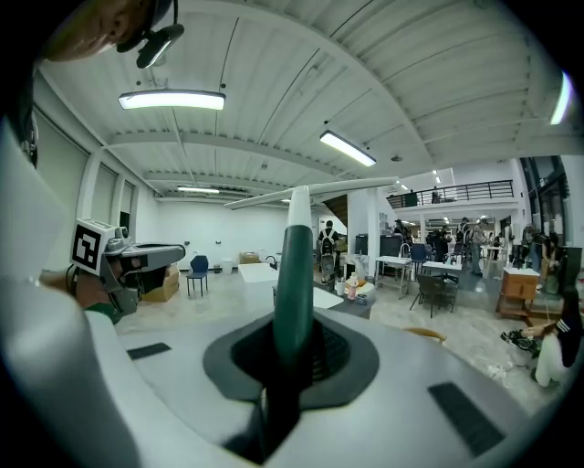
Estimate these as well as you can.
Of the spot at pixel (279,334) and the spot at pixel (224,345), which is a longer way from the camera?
spot at pixel (279,334)
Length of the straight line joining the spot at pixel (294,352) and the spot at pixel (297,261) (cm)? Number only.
6.0
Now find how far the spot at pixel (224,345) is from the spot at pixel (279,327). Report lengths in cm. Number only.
3.4
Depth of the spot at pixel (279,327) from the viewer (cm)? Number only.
7.7
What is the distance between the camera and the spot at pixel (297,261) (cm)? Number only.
9.7
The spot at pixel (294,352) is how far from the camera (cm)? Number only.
7.1
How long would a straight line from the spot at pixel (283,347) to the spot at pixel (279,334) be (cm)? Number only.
0.9
